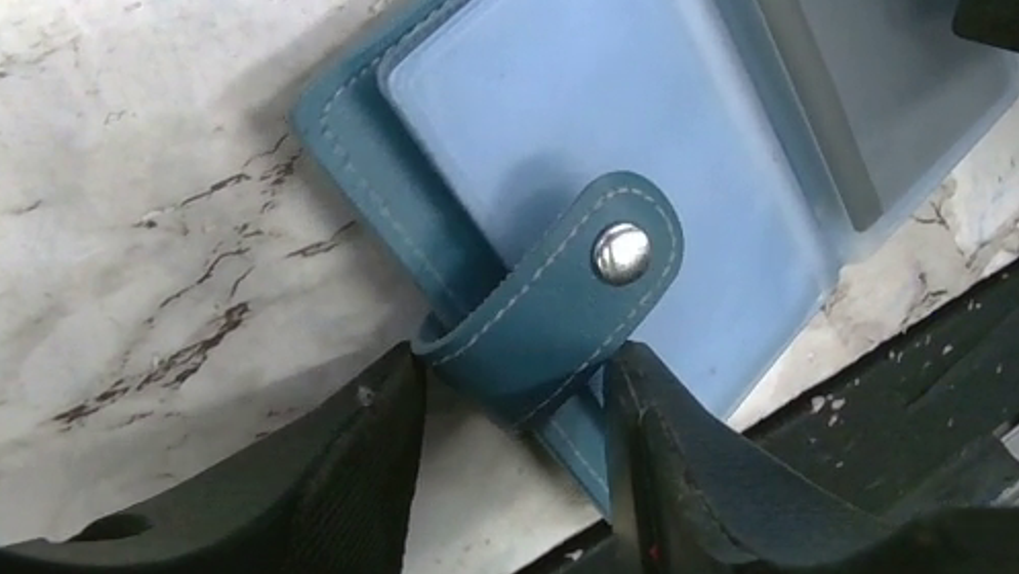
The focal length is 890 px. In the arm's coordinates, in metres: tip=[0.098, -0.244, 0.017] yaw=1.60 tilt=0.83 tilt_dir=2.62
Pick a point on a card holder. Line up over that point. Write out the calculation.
Card holder: at (677, 85)
Where the gripper would land: (512, 359)
Offset right in the picture ~ 0.033 m
Offset up in the picture ~ 0.045 m
Picture right, in the arm's axes = (cos(yaw), sin(yaw)) = (cos(1.60), sin(1.60)) = (-0.029, 1.000)
Picture up, in the arm's axes = (-sin(yaw), cos(yaw)) = (-1.000, -0.029)
Move = offset right * picture right + offset up * picture up = 0.033 * (-0.029, 1.000) + 0.045 * (-1.000, -0.029) = (-0.046, 0.032) m
Target = tip + move = (0.098, -0.244) + (-0.046, 0.032) = (0.052, -0.212) m
Length of the move = sqrt((-0.046)**2 + 0.032**2) = 0.056 m
Lined up before moving (within 0.02 m)? 0.056 >= 0.02, so no
